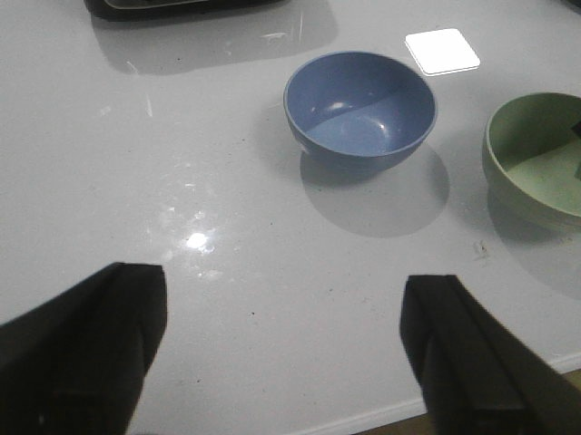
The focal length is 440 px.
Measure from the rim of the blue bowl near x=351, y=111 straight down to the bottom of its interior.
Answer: 5.2 cm.
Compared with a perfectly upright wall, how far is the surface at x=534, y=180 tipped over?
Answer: 87 deg.
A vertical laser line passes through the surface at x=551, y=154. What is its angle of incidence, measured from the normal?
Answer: 48 deg.
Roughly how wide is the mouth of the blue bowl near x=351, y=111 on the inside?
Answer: 12.9 cm.
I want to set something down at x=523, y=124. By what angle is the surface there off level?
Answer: 60 deg.
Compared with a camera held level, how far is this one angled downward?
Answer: 57 deg.
